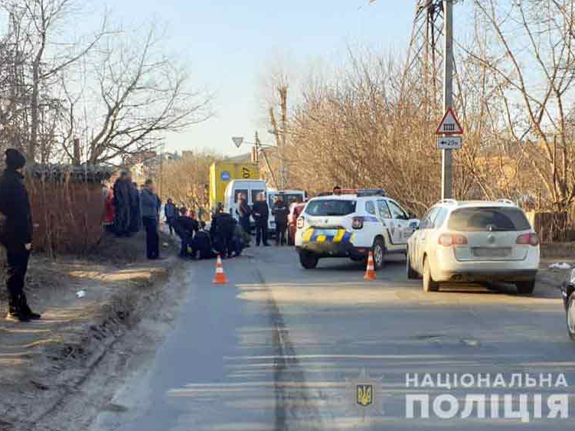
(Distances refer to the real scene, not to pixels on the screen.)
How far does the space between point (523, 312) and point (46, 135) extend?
1003cm

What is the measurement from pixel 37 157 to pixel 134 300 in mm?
5534

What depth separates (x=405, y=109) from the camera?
87.1 ft

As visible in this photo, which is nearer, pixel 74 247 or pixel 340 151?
pixel 74 247

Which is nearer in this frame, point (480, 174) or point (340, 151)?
point (480, 174)

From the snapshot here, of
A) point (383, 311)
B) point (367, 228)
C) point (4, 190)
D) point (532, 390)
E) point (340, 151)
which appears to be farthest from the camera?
point (340, 151)

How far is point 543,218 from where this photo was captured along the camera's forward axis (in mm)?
20862

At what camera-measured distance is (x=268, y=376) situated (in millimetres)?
7420

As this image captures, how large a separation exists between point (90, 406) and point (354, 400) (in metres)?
2.23

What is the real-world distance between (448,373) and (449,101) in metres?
12.3

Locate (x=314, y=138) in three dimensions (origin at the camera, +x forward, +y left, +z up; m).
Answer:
(33.23, -1.16, 3.34)

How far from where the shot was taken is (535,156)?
21.3 metres

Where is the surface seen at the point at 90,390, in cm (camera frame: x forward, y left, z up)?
(699, 179, -160)

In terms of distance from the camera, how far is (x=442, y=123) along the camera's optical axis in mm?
17730

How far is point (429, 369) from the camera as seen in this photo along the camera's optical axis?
7571 mm

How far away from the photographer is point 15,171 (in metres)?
9.73

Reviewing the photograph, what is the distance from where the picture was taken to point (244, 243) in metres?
22.3

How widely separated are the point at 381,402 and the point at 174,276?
35.4 ft

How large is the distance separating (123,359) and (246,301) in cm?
444

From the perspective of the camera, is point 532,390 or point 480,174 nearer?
point 532,390

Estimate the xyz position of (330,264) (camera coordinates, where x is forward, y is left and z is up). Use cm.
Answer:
(1926, -107, -123)

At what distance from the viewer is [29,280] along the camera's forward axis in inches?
504

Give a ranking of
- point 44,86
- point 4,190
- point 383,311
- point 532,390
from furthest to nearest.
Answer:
point 44,86 > point 383,311 > point 4,190 > point 532,390
